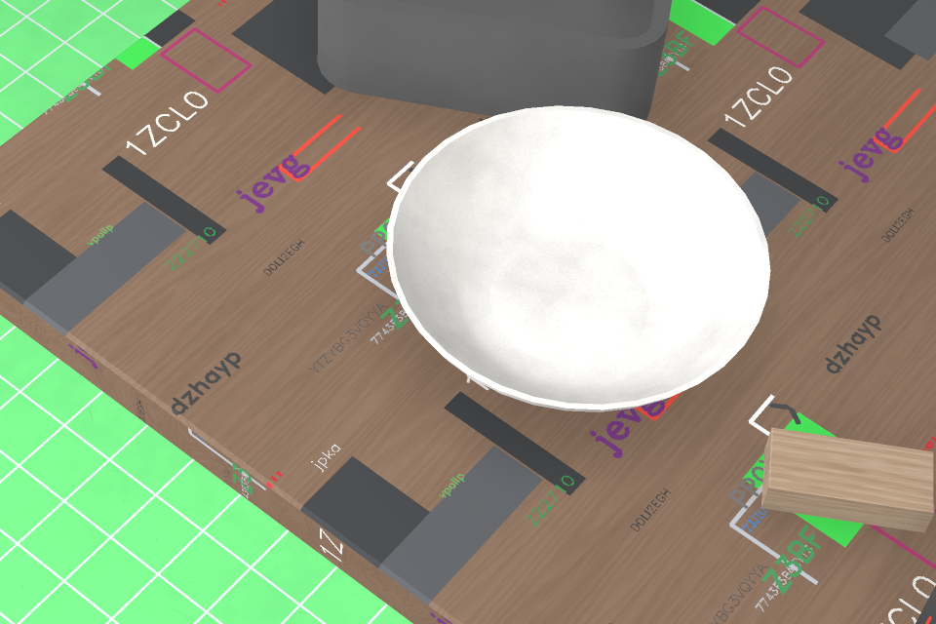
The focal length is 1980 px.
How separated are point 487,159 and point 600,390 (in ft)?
0.448

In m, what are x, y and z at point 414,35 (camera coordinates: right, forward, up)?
(-0.027, 1.008, 0.141)

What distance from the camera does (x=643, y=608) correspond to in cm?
87.8

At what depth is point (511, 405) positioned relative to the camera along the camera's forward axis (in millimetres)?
938

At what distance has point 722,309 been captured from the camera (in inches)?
37.44

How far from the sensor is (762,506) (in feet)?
2.988

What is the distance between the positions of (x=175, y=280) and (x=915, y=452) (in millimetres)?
363

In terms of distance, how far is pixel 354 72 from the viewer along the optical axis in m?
1.037

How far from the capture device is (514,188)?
996 millimetres

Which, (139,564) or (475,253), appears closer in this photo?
(475,253)

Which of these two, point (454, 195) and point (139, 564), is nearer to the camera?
point (454, 195)

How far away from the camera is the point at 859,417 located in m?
0.946

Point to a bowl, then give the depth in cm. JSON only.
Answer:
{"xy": [578, 258], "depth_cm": 98.8}

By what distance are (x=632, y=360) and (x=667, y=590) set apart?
0.401 ft

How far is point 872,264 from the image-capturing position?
39.48 inches

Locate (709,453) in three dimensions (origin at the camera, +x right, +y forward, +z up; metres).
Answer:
(0.113, 0.929, -0.067)

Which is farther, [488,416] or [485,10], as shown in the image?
[485,10]

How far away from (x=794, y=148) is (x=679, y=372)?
18.0cm
